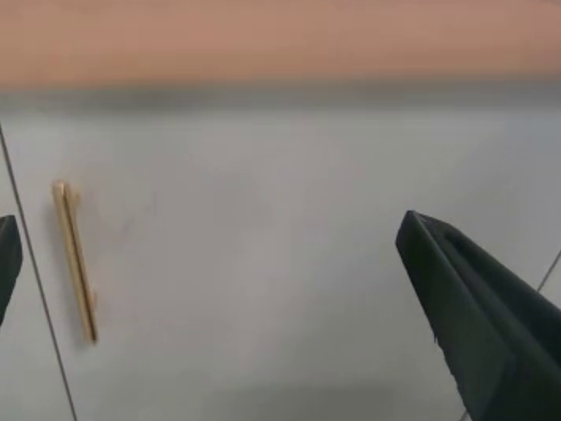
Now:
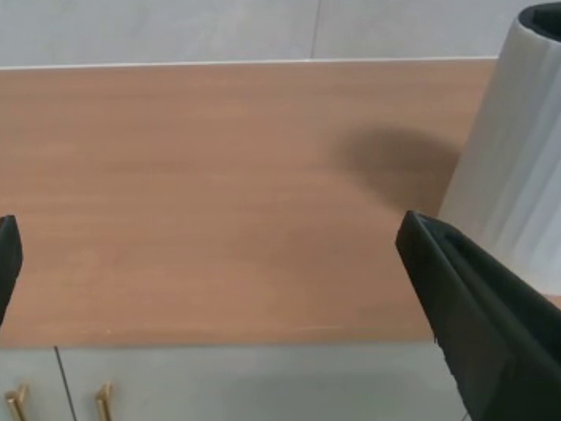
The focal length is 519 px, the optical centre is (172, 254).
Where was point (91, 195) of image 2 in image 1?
out of view
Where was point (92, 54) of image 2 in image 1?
out of view
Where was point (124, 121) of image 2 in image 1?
out of view
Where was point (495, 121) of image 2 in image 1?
out of view
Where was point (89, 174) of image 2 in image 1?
out of view
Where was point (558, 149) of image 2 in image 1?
out of view
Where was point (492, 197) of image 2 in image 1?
out of view
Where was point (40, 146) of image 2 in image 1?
out of view
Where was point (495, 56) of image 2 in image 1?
out of view
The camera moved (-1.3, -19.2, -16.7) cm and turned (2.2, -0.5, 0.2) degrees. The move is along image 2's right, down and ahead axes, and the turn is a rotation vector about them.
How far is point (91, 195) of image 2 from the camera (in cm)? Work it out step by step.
Match in image 1: out of view, so can't triangulate
Depth by eye ~ 57.1 cm
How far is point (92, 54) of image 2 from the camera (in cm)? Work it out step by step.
Match in image 1: out of view, so can't triangulate
Depth by eye ~ 86.9 cm
